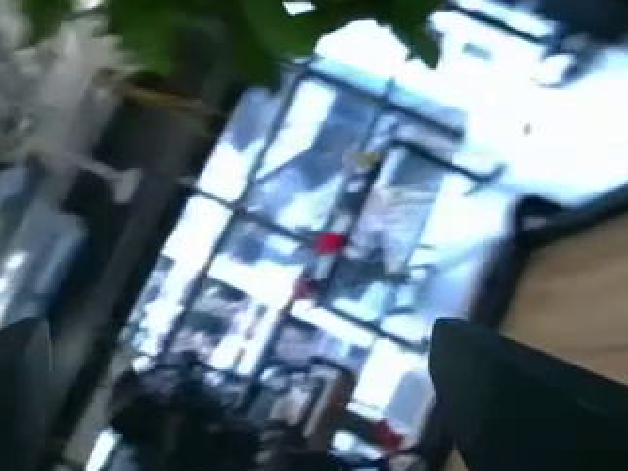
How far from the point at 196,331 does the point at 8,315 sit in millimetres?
1320

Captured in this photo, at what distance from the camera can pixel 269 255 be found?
4.422 metres

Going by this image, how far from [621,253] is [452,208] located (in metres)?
3.730

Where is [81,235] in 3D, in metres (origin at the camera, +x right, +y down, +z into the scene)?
(-1.713, -0.001, 4.470)

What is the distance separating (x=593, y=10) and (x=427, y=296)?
176.9 centimetres

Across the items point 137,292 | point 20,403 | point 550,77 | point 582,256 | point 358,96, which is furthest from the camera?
point 358,96

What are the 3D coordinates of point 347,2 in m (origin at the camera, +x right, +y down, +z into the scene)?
(0.010, -0.078, 0.218)

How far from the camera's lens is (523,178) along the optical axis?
3.836 metres

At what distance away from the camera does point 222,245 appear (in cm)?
445.1

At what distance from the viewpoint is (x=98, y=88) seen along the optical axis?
185.69 inches

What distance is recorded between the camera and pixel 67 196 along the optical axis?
179.51 inches

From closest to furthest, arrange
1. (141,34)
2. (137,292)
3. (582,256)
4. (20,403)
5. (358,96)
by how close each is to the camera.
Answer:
(20,403) → (141,34) → (582,256) → (137,292) → (358,96)

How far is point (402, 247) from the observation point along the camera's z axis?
4377mm

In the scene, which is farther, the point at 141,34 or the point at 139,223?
the point at 139,223

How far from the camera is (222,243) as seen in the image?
4455mm

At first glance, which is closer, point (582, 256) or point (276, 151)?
point (582, 256)

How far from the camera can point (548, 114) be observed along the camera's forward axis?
13.239ft

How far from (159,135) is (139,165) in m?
0.274

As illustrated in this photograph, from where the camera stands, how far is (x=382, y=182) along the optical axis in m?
4.489

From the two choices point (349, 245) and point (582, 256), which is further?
point (349, 245)

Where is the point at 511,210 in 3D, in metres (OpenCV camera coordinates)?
(0.240, -0.032, 0.847)

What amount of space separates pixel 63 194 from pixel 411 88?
2636mm

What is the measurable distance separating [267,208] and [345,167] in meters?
0.616
